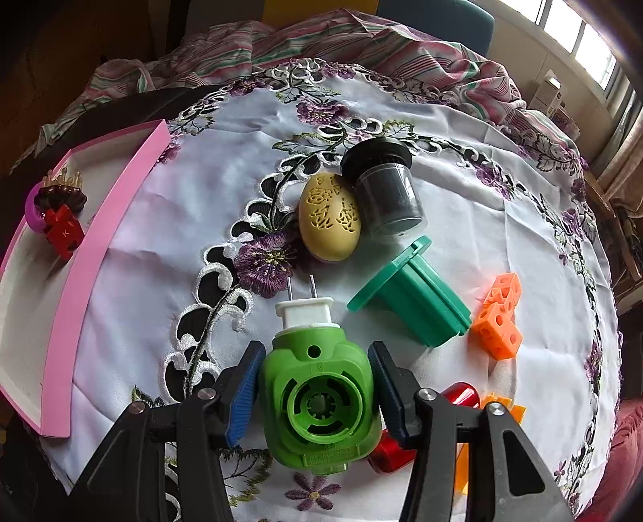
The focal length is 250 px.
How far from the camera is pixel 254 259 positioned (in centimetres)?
15.8

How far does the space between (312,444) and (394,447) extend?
0.048 meters

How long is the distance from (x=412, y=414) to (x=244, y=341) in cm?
10.0

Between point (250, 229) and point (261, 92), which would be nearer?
point (250, 229)

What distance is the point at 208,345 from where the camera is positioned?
0.431ft

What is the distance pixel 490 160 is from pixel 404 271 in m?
0.264

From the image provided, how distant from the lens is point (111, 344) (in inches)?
4.70

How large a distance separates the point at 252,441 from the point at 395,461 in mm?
75

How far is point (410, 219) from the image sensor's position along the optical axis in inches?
5.76

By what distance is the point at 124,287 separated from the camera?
0.138m

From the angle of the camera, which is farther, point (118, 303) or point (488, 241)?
point (488, 241)

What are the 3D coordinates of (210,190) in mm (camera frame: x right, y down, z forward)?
(-88, -75, 182)

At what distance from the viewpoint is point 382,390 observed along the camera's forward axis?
8.7 cm

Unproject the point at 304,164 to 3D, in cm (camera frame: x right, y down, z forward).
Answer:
(-1.0, -10.4, 20.3)

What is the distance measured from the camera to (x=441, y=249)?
0.585ft

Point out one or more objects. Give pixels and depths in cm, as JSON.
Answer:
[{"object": "embroidered white cloth", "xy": [200, 192], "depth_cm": 18.0}, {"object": "dark jar", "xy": [388, 192], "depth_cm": 15.0}]

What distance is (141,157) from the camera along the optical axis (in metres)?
0.160

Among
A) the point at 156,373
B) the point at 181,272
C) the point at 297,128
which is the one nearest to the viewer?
the point at 156,373
